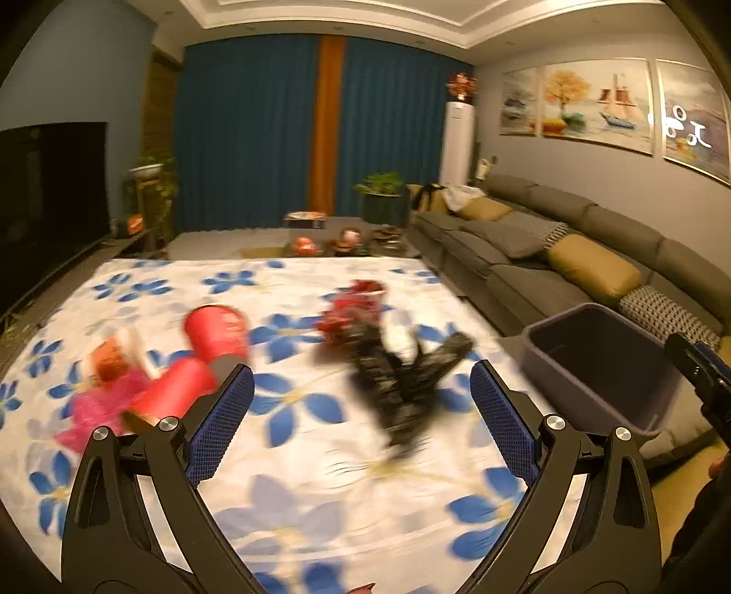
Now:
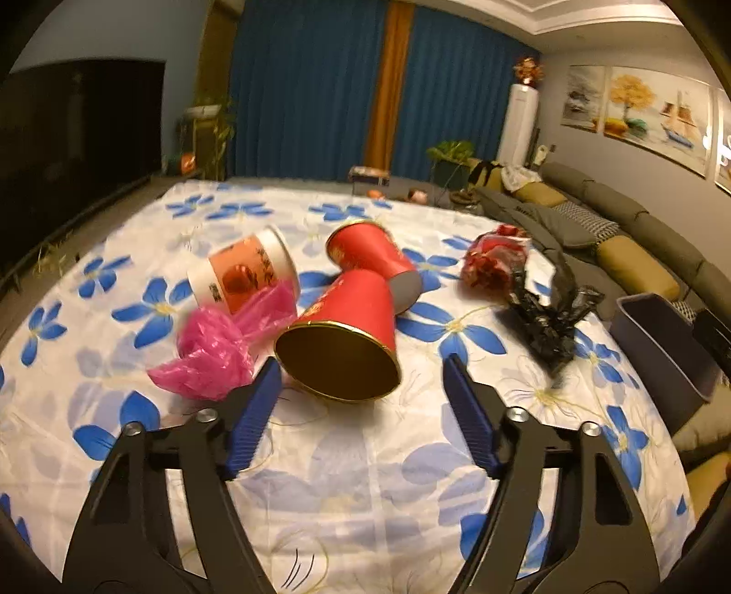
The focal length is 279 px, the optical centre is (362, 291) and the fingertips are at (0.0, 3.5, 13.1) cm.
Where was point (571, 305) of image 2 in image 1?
[423, 364]
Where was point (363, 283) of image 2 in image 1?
[184, 369]
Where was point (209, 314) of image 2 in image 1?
[84, 400]
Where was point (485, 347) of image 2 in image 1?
[320, 417]
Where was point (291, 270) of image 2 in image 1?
[140, 361]
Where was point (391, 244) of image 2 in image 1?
[230, 323]
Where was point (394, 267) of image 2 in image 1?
[217, 351]
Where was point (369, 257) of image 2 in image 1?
[200, 342]
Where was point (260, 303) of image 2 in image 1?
[118, 389]
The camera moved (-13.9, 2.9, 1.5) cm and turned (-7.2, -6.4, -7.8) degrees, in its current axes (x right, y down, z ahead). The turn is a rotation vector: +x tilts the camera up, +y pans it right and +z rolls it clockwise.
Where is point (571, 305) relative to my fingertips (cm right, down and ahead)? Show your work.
Same point in image 1: (423, 364)
Lens distortion: too large to triangulate
Estimated depth: about 21.4 cm
Right of the camera: about 20.2 cm
Down from the camera: about 1.4 cm
From the fingertips = (right, down, depth) - fingertips = (20.2, 1.4, 21.4) - (0.0, 3.5, 13.1) = (20.2, -2.1, 8.3) cm
Between the fingers? no
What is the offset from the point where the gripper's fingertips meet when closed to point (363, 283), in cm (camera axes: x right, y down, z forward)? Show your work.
Same point in image 1: (184, 369)
Lens distortion: too large to triangulate
Estimated depth: about 19.9 cm
Right of the camera = (x - centre x) * depth / focal length = (363 - 362) * 19.9 / 279 = 0.1 cm
Down from the camera = (y - centre y) * depth / focal length = (283 - 291) * 19.9 / 279 = -0.6 cm
From the fingertips = (right, down, depth) - fingertips = (0.1, -0.6, 19.9) - (0.0, 3.5, 13.1) = (0.1, -4.1, 6.8) cm
Between the fingers? no
